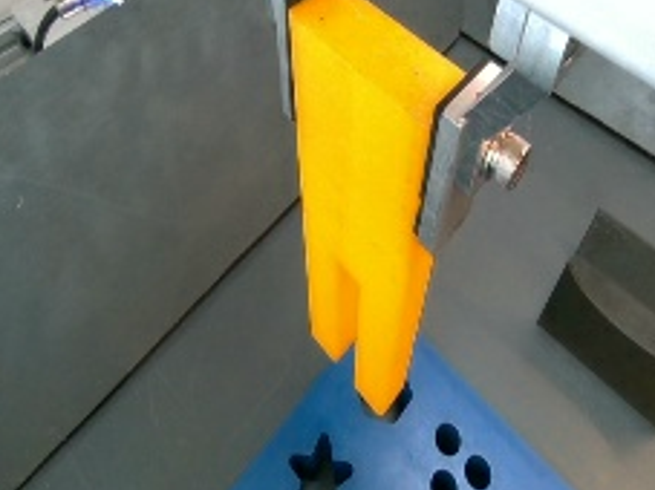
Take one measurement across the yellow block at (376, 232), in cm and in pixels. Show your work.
True size ≈ 15.4 cm
Opposite edges: (376, 10), (376, 410)
Apparent size = 410 − 10 = 400 px
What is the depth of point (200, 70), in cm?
43.2
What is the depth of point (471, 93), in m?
0.110
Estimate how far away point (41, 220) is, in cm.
36.7
